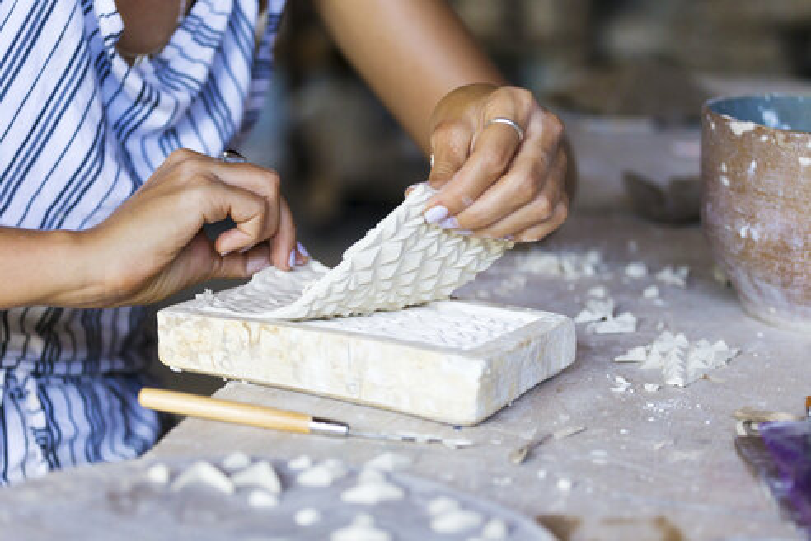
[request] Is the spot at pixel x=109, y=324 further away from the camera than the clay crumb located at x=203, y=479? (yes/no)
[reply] Yes.
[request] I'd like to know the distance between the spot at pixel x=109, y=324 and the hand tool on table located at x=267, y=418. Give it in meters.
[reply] Estimated: 0.341 meters.
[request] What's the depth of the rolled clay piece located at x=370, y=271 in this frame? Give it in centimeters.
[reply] 90.3 centimeters, roughly.
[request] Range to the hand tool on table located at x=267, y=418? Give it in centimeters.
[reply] I'd estimate 82.7 centimeters.
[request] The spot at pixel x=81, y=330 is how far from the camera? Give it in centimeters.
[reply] It's 110.6 centimeters away.
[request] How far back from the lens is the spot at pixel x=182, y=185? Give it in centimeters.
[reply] Approximately 90.7 centimeters.
